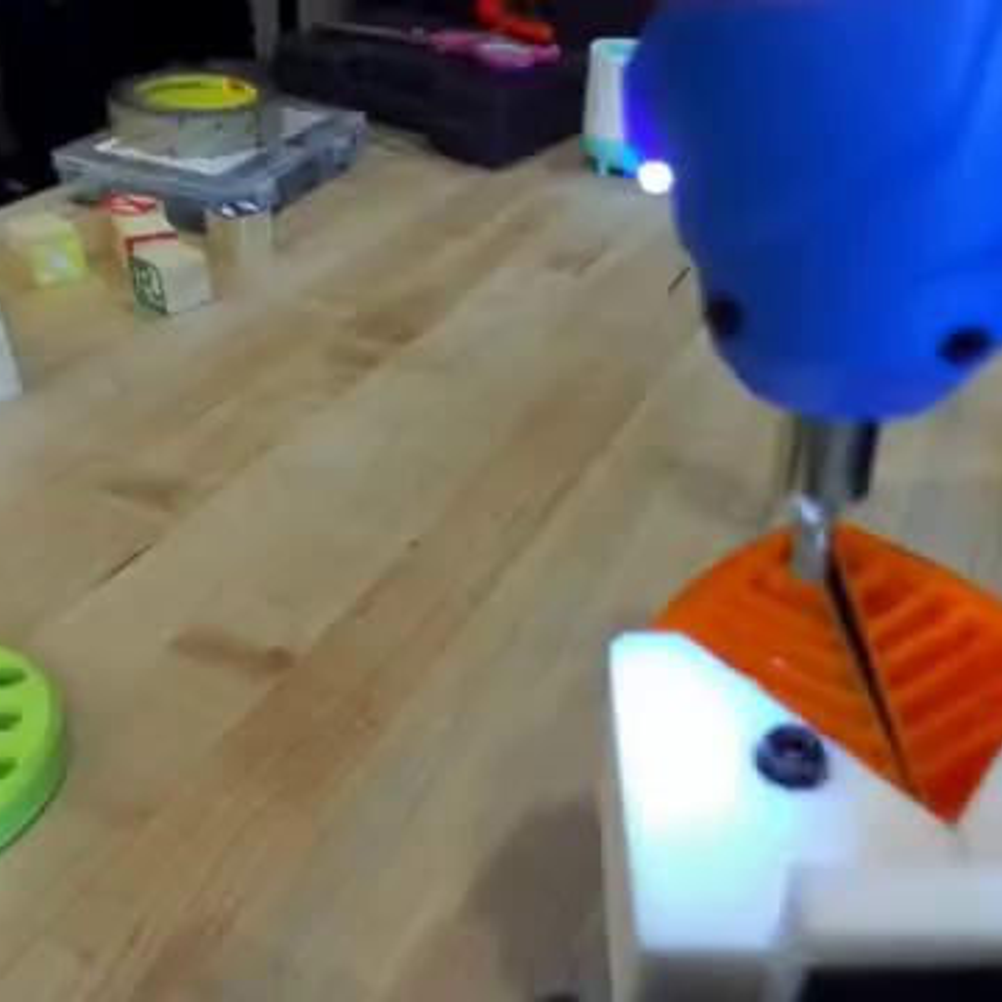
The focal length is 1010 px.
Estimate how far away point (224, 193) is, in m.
0.645
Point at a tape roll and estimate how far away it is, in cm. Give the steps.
Location: (185, 115)
Endpoints: (109, 115), (263, 115)
Size in pixels = 263 - 109 = 154 px
Physical size: about 9.8 cm
Distance = focal length * physical size / size in pixels = 1010 * 9.8 / 154 = 64.3 cm
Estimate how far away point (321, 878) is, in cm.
30.8
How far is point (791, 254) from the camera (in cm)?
9.1
